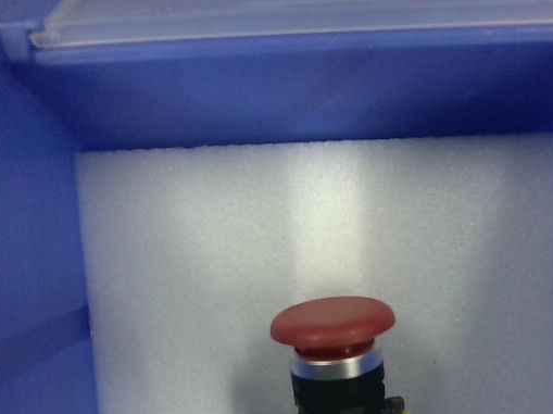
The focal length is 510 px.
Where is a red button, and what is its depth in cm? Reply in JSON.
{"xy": [328, 329], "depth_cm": 14.9}
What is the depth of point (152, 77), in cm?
14.5
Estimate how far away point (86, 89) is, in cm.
14.8
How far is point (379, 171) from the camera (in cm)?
18.0
